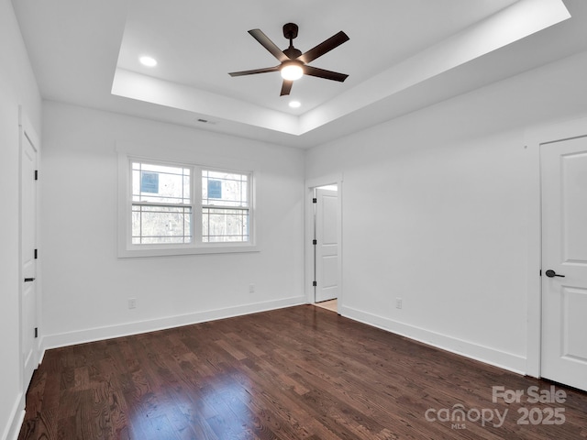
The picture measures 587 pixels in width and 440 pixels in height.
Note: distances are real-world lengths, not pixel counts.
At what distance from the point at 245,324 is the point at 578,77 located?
436 cm

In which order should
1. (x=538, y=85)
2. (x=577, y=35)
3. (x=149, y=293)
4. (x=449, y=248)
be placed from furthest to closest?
(x=149, y=293) → (x=449, y=248) → (x=538, y=85) → (x=577, y=35)

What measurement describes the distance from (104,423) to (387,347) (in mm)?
2712

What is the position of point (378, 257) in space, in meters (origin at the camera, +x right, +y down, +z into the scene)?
(1.15, 0.51, 4.27)

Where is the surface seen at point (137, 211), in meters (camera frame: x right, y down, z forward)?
(-2.04, -0.11, 4.10)

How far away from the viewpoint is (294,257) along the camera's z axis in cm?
547

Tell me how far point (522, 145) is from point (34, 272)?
4781mm

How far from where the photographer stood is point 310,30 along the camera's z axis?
2787 millimetres

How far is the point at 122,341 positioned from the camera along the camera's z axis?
370 centimetres

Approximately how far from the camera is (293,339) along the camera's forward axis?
3.77 m

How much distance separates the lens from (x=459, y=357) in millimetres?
3242

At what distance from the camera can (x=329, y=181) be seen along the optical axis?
5.09m

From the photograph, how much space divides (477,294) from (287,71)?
112 inches

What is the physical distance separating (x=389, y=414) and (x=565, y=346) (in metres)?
1.67

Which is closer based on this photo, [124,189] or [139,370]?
[139,370]

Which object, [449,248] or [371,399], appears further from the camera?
[449,248]

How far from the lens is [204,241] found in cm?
462

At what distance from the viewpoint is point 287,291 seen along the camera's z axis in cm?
538

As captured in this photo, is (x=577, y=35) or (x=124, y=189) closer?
(x=577, y=35)

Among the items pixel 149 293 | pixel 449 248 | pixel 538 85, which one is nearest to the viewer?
pixel 538 85

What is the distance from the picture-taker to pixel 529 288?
282 centimetres

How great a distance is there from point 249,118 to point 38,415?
370 cm

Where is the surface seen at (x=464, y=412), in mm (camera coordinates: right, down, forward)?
(1224, 1381, 2246)
